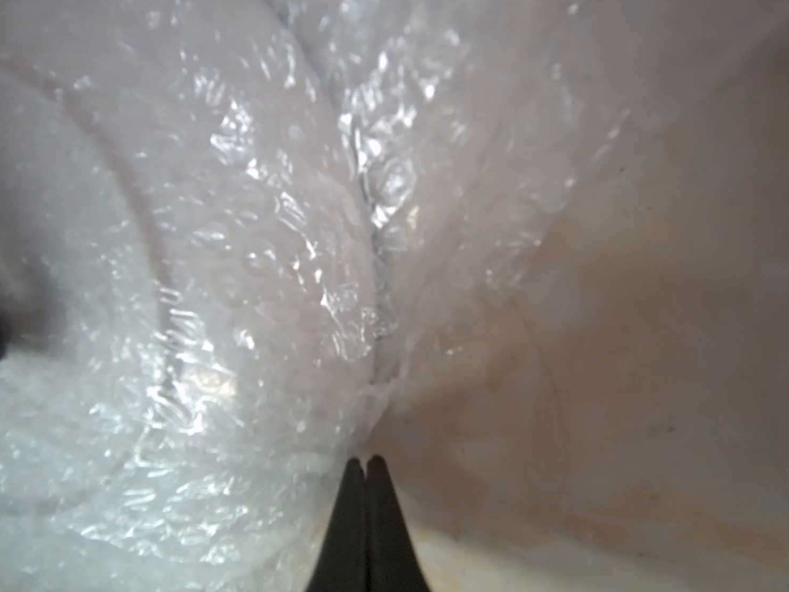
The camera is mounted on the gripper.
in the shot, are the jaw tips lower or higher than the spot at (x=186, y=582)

Higher.

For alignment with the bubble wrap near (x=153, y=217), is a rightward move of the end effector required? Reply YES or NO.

NO.

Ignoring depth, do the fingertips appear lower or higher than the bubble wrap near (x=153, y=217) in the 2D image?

Lower.

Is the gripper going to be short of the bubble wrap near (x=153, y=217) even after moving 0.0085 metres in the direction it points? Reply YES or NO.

YES.

